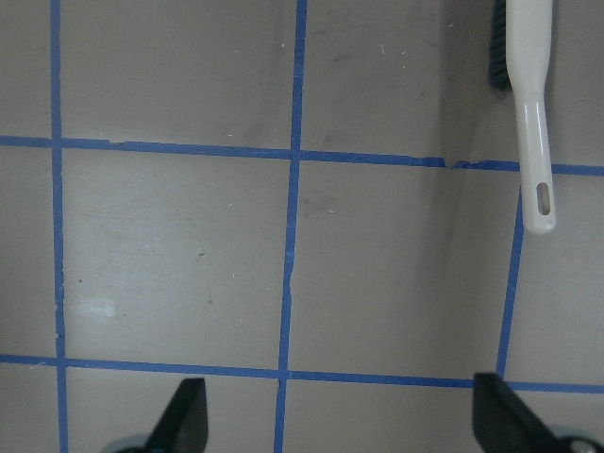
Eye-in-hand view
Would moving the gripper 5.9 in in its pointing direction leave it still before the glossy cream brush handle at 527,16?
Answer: Yep.
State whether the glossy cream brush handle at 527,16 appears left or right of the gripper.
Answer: Right.
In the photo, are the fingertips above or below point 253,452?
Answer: Above.
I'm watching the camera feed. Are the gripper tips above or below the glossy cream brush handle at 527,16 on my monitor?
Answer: Below.
